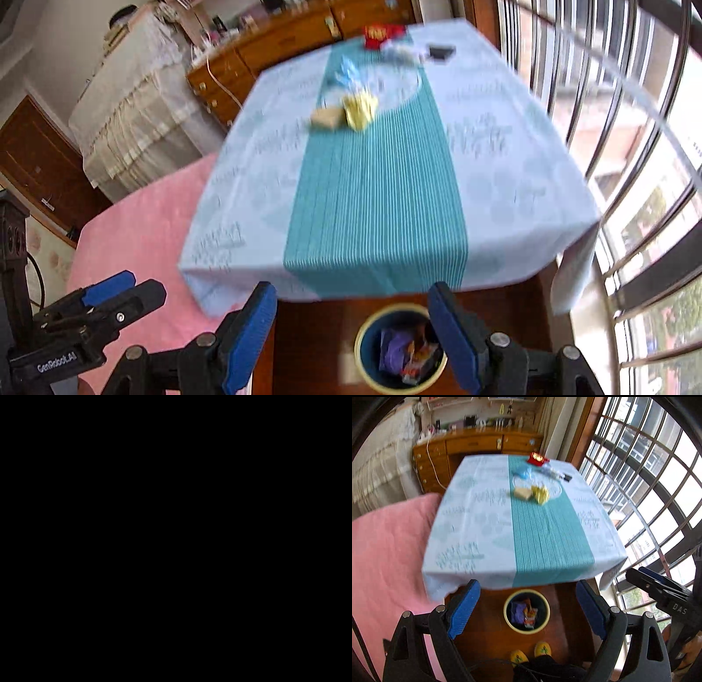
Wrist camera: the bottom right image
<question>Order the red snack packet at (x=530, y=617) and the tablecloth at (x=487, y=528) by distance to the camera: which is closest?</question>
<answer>tablecloth</answer>
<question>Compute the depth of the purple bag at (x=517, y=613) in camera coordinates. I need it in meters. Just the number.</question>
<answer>0.704</answer>
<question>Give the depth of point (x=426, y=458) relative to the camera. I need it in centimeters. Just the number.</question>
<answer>74.6</answer>
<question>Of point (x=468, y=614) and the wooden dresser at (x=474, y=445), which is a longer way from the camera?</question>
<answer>wooden dresser at (x=474, y=445)</answer>
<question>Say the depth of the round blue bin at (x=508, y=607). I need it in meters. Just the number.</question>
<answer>0.662</answer>
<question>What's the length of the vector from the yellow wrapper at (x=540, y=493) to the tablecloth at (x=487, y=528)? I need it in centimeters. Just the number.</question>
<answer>20.4</answer>
